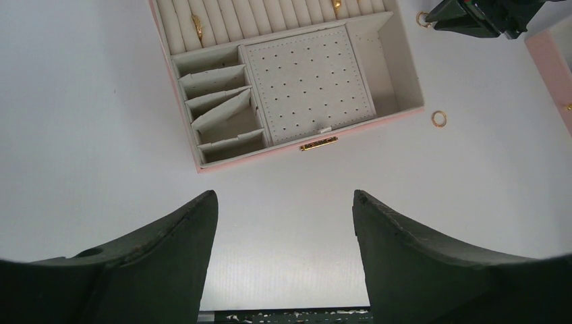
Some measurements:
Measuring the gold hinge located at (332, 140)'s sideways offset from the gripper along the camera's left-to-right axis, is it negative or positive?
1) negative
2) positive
2)
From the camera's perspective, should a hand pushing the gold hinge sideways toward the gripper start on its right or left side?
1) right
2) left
1)
